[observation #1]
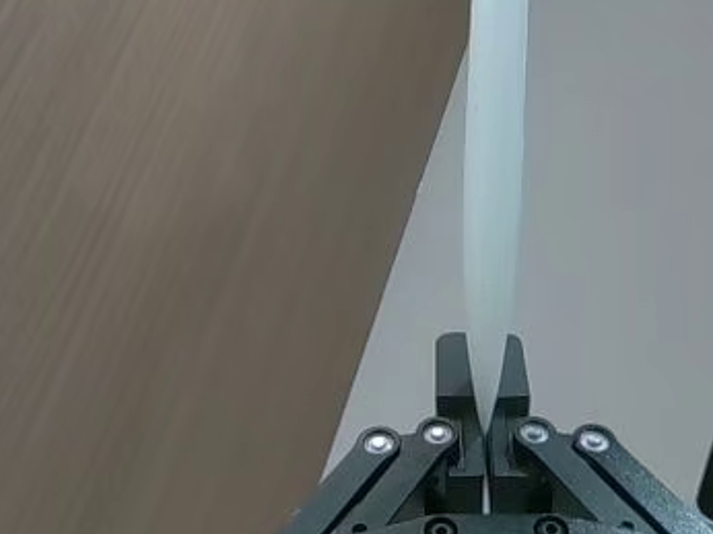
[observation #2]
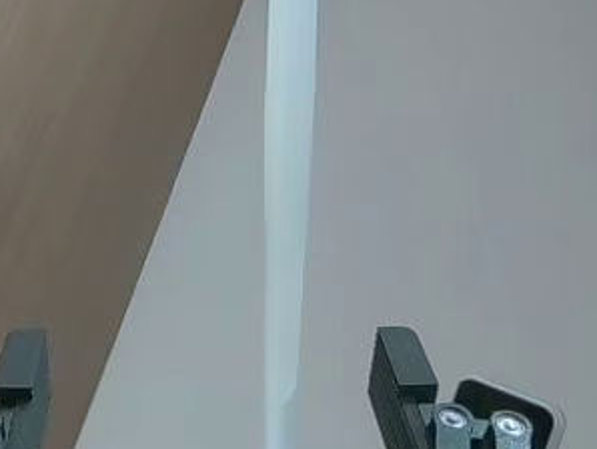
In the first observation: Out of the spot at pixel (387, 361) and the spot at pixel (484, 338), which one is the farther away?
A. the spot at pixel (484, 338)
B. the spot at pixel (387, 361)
B
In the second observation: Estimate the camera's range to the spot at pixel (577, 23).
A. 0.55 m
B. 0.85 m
B
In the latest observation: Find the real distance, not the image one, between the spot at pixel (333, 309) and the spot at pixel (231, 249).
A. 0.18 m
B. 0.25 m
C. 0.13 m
C
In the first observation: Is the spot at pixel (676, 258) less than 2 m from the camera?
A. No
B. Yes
B
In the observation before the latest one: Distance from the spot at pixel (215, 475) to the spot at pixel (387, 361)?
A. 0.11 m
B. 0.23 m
B
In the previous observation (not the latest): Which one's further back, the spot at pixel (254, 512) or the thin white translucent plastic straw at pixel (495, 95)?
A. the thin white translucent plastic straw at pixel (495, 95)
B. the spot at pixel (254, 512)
B
